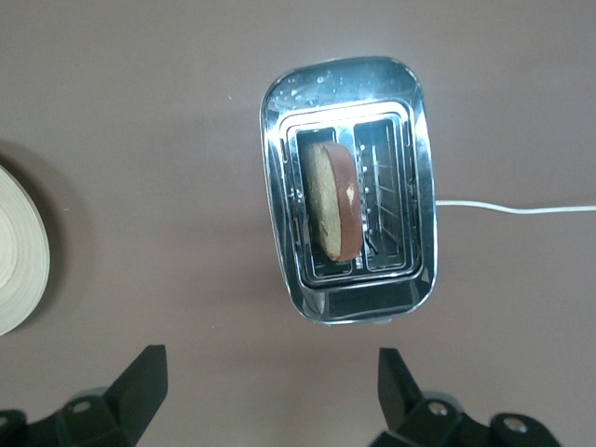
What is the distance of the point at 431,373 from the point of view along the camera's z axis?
56.6 cm

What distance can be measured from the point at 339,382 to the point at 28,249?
505 mm

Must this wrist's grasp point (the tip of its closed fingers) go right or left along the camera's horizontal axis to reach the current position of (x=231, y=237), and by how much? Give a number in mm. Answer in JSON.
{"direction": "left", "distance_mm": 91}

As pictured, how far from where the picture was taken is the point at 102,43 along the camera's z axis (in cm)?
48.7

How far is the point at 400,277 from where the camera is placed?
0.349 meters

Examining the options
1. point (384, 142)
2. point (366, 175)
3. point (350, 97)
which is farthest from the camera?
point (366, 175)

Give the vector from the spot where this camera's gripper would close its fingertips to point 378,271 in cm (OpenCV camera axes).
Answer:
(8.6, -1.5, 18.5)

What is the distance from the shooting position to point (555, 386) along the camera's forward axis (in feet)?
1.857

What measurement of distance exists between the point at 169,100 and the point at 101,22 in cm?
13.4

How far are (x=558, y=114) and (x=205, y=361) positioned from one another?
2.071 feet

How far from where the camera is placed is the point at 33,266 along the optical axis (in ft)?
1.688

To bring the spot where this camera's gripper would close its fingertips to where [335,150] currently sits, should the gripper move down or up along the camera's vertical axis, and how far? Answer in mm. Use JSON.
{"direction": "up", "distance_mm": 120}

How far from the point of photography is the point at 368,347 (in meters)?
0.560

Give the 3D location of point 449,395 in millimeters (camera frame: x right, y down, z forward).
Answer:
(237, 271, 569)

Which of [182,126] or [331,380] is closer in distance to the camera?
[182,126]

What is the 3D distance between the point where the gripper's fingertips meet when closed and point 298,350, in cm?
42.2

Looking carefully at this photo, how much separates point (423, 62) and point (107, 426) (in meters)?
0.522

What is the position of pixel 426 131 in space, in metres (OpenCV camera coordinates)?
(0.113, -0.084, 0.323)

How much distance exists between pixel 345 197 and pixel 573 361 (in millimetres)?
531

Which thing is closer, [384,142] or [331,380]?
[384,142]

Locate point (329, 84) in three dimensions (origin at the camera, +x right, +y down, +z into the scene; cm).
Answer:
(2.6, -12.4, 31.8)

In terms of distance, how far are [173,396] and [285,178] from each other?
1.464 feet

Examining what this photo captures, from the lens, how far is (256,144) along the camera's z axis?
1.666 feet

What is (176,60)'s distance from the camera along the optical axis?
1.605ft

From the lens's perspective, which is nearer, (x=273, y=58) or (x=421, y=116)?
(x=421, y=116)

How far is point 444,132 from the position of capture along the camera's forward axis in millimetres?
500

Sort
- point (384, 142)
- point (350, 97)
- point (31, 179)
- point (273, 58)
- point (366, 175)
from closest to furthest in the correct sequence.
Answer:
1. point (350, 97)
2. point (384, 142)
3. point (366, 175)
4. point (273, 58)
5. point (31, 179)
